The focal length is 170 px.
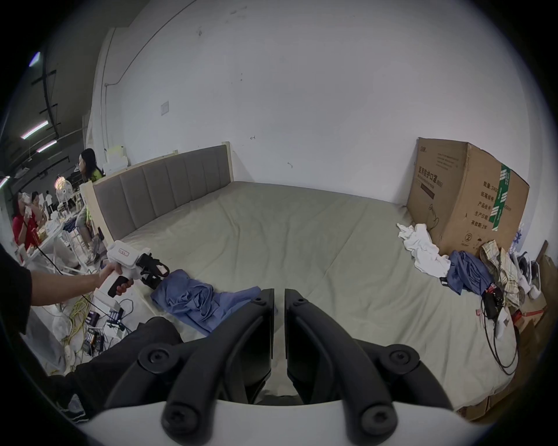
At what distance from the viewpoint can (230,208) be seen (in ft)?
3.109

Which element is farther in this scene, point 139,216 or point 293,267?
point 139,216

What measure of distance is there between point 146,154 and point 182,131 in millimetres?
1283

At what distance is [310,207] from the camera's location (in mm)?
924

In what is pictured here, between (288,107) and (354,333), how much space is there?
133.5cm

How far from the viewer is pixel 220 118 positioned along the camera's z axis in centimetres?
129.0

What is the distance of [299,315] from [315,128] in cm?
122.6

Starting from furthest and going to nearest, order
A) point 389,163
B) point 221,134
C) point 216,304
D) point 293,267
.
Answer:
point 221,134, point 389,163, point 293,267, point 216,304

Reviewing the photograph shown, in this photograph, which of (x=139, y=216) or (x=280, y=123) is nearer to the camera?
(x=139, y=216)

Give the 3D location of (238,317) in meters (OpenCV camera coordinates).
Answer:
(-0.021, 0.048, 0.074)

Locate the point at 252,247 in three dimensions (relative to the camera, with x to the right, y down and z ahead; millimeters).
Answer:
(-101, 91, 618)

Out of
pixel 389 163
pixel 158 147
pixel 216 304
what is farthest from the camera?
pixel 158 147

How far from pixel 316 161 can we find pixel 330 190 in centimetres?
24.3

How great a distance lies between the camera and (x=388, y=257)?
0.532 metres

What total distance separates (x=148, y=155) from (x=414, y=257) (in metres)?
3.451

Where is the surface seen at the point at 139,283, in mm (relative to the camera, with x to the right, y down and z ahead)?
(-476, 204, 406)

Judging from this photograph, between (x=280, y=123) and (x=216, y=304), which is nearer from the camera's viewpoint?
(x=216, y=304)

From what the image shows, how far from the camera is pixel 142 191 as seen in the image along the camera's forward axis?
761 mm

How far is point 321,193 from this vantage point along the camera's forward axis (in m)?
1.136

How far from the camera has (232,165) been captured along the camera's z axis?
1480 millimetres

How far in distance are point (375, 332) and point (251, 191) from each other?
1122 mm

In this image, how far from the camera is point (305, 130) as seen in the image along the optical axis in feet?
3.512

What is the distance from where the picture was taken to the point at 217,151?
4.134ft
